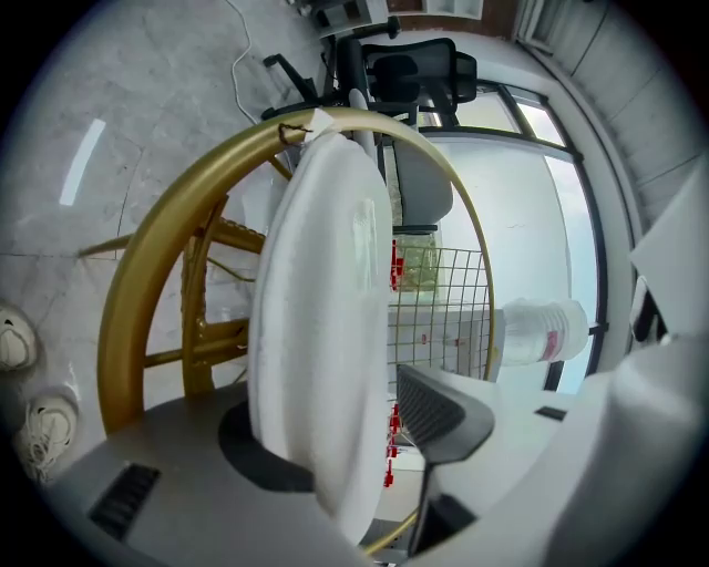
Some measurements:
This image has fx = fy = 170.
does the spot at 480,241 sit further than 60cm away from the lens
No

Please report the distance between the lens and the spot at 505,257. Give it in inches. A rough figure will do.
It's roughly 38in from the lens.

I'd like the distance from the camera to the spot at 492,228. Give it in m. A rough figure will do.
I'd say 1.00m.

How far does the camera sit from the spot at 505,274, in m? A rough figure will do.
Roughly 0.97m from the viewpoint.

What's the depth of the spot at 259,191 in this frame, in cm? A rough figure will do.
57cm from the camera.

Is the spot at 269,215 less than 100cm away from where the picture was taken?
Yes

